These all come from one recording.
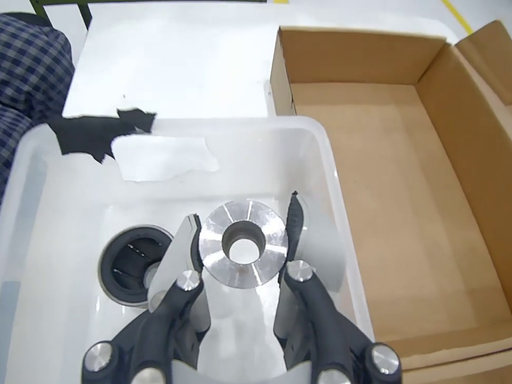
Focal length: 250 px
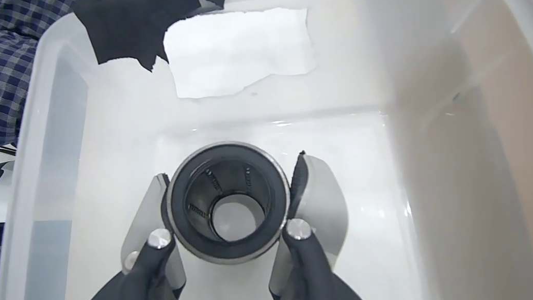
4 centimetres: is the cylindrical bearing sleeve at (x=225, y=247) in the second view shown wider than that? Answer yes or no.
Yes.
